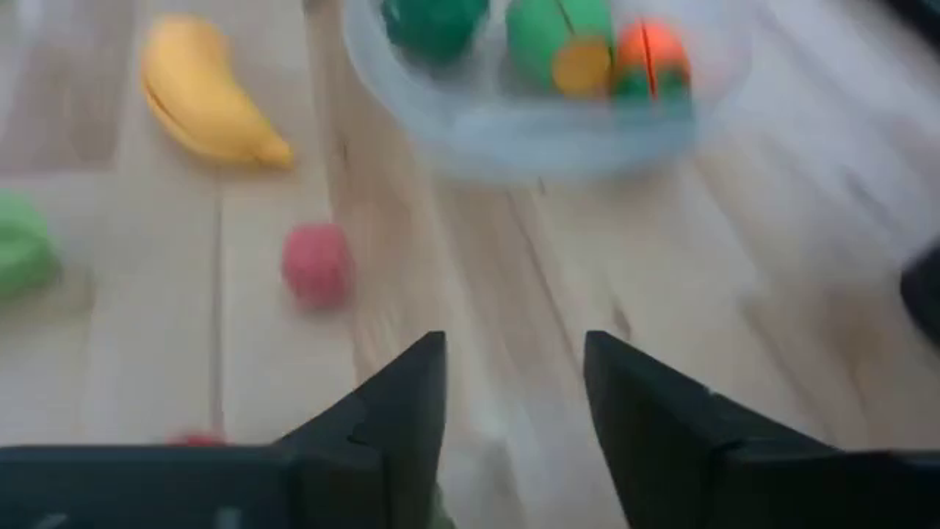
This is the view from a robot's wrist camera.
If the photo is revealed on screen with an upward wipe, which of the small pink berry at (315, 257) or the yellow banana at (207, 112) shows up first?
The small pink berry
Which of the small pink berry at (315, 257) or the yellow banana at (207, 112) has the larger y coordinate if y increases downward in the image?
The small pink berry
